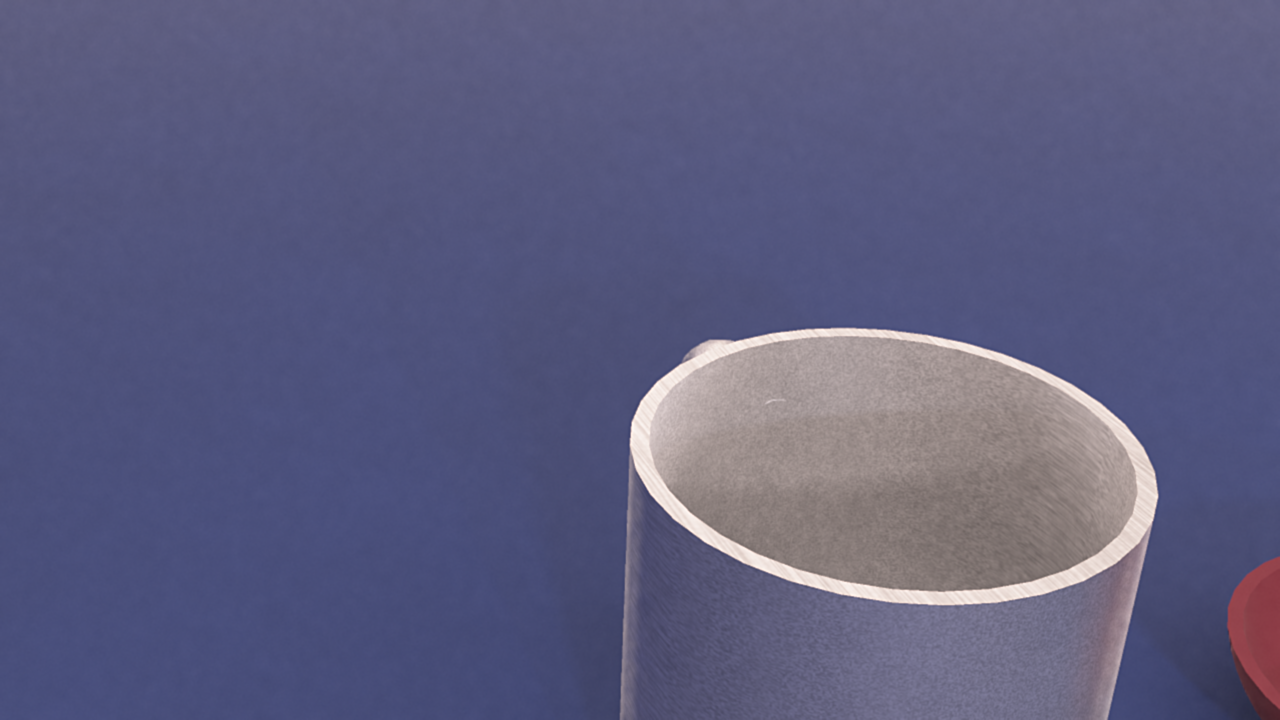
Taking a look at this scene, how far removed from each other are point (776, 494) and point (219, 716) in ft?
0.395

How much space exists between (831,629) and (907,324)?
270mm

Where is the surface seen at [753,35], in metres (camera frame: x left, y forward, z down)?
(-0.055, 0.745, -0.156)

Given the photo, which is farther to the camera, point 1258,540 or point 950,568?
point 1258,540

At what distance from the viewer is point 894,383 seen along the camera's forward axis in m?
0.286

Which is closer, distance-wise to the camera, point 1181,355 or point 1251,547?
point 1251,547

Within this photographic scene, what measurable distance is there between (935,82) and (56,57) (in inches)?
15.26

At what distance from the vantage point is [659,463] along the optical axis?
0.265 metres

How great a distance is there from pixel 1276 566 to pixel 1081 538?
3.30 inches

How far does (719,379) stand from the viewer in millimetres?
275

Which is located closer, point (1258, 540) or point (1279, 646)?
point (1279, 646)

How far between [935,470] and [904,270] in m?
0.228

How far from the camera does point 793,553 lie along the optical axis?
0.304m

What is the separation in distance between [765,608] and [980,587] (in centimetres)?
8.9

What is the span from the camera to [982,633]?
0.215 metres

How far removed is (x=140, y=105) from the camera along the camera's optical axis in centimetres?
62.7

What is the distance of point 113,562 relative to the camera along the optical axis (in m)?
0.354

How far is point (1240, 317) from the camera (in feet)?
1.603

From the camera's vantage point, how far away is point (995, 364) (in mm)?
276

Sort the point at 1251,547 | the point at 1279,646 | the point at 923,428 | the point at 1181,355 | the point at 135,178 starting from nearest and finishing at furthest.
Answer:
the point at 923,428
the point at 1279,646
the point at 1251,547
the point at 1181,355
the point at 135,178

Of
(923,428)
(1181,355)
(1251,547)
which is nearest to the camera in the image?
(923,428)

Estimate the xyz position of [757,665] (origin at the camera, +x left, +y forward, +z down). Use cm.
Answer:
(-1.7, 22.5, 4.4)

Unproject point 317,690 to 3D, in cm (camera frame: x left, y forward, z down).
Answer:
(6.6, 31.8, 6.8)
